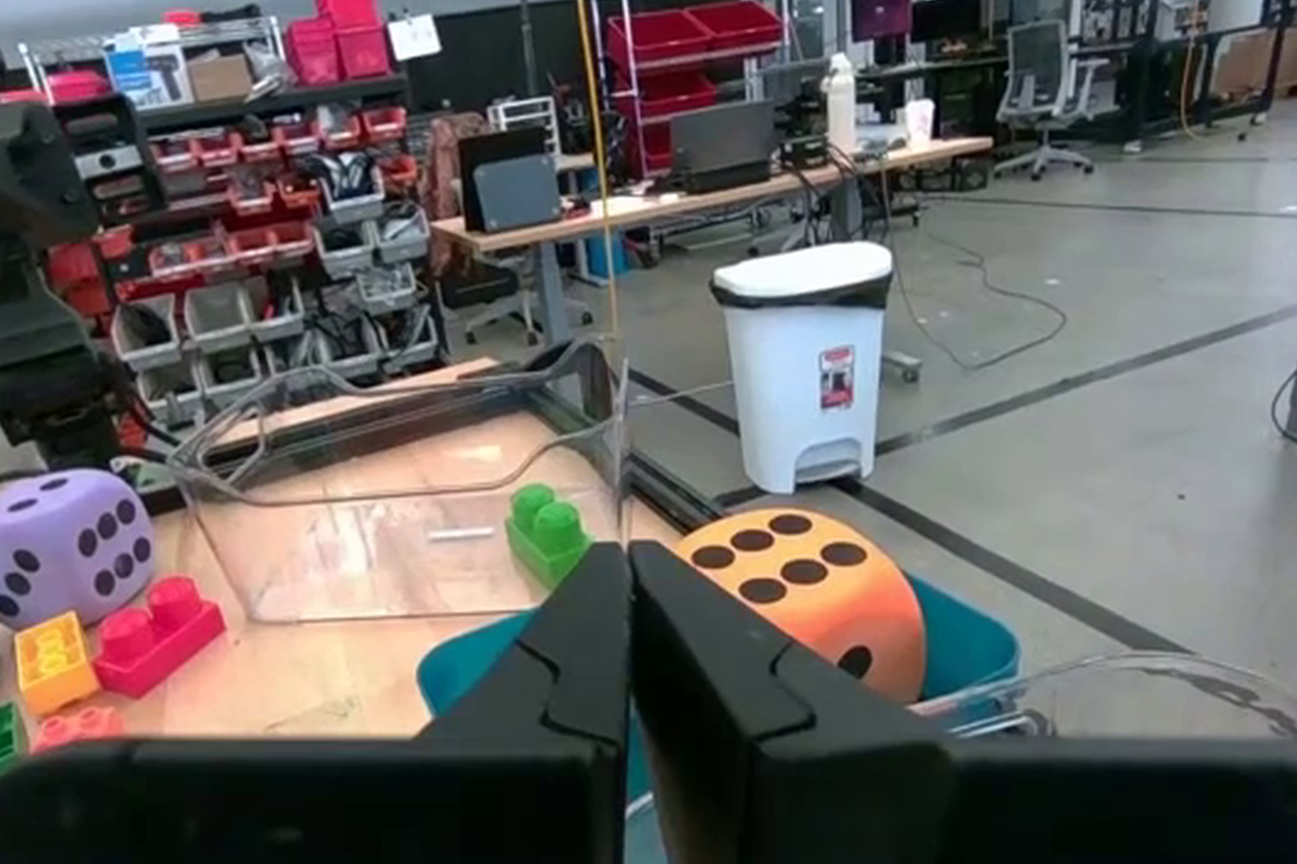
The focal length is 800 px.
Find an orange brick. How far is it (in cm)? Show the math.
Pixel: (50, 643)
Edge pixels: (18, 676), (86, 653)
Size in the image = √((86 - 18)² + (676 - 653)²) = 72 px
Physical size ≈ 3.7 cm
Depth = focal length × physical size / size in the image = 800 × 3.7 / 72 = 41.1 cm
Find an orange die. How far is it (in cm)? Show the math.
Pixel: (781, 555)
Edge pixels: (730, 518), (924, 656)
Size in the image = √((924 - 730)² + (656 - 518)²) = 238 px
Physical size ≈ 8.7 cm
Depth = focal length × physical size / size in the image = 800 × 8.7 / 238 = 29.2 cm
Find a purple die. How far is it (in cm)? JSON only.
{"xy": [55, 550], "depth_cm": 46.8}
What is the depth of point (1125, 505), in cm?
187.8
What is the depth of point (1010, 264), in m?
3.832
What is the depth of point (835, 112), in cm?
262.3
